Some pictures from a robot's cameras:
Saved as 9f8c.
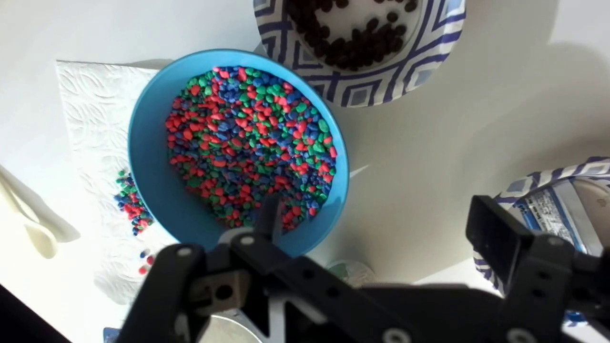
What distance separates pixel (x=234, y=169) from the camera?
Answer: 0.303 m
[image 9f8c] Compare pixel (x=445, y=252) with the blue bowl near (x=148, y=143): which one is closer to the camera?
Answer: the blue bowl near (x=148, y=143)
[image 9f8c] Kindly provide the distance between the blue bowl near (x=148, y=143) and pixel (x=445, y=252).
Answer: 0.284 m
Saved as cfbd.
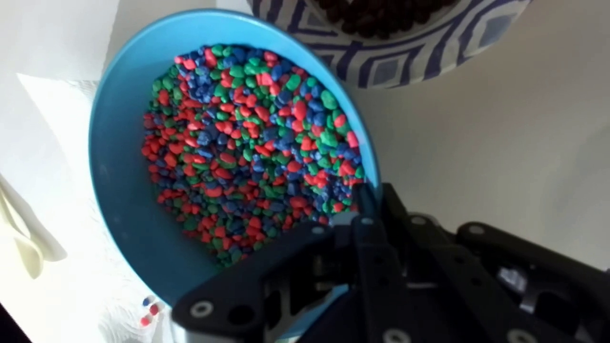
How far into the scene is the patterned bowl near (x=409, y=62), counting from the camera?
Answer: 0.161 m
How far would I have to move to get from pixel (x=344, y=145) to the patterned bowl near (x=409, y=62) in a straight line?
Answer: 0.049 m
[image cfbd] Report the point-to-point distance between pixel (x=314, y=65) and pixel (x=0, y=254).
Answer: 0.444 m
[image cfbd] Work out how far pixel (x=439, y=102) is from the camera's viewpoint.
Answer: 0.195 m
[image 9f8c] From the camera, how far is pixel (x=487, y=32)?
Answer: 0.265 m
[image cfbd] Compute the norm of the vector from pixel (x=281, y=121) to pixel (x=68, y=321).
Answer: 0.360 m
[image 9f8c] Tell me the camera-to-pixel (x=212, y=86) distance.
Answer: 0.270 m
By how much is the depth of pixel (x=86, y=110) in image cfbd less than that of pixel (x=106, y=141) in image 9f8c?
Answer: 0.065 m
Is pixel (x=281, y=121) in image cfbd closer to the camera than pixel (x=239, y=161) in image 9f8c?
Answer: yes
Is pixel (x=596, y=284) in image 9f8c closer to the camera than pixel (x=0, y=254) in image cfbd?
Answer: yes
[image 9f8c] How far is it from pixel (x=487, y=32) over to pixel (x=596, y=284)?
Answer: 0.215 m
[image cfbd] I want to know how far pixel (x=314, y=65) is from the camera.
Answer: 0.157 m
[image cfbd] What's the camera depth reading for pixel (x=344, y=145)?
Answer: 0.177 m
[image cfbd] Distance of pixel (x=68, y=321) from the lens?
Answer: 0.379 m
